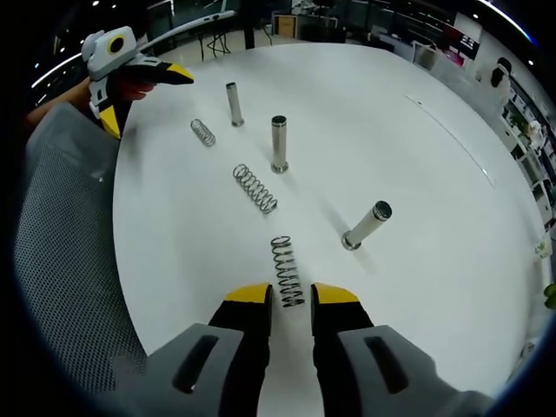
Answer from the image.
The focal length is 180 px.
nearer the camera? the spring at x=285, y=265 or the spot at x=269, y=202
spring at x=285, y=265
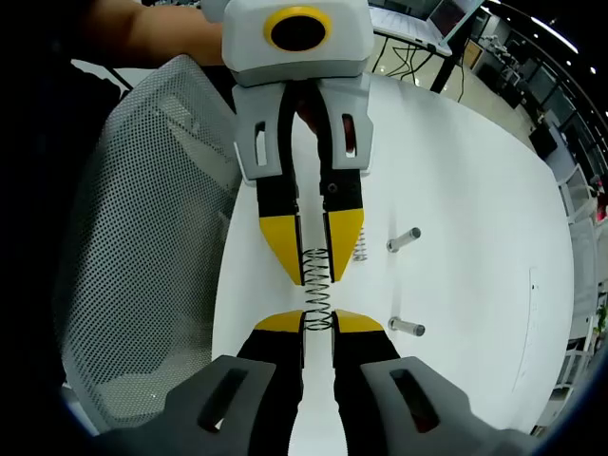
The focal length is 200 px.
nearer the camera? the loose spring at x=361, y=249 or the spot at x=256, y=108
spot at x=256, y=108
